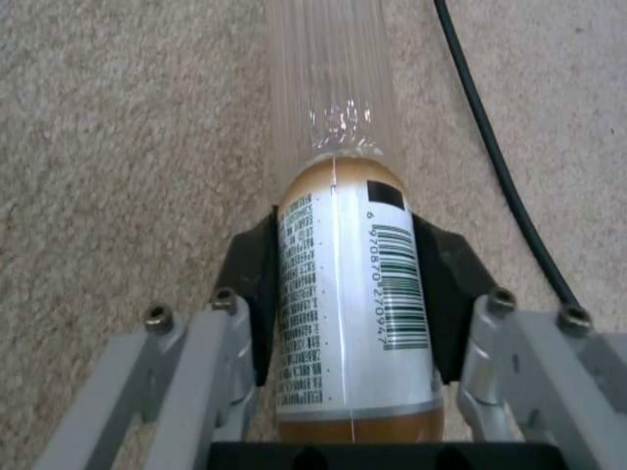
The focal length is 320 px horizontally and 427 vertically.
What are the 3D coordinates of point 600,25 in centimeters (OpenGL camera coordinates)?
(21.2, 11.6, -23.5)

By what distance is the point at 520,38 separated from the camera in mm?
194

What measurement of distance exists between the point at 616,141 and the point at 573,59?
48 millimetres

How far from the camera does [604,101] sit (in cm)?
20.5

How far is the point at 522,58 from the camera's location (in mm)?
191

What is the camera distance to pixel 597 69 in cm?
21.4

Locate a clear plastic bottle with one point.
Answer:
(349, 286)

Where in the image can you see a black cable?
[496,163]

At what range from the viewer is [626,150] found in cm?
19.6

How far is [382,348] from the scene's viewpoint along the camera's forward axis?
9.1cm

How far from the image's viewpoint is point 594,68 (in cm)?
21.2

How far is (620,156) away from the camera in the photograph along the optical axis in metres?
0.19

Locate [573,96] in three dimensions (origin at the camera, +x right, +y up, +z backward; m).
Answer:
(0.162, 0.064, -0.197)
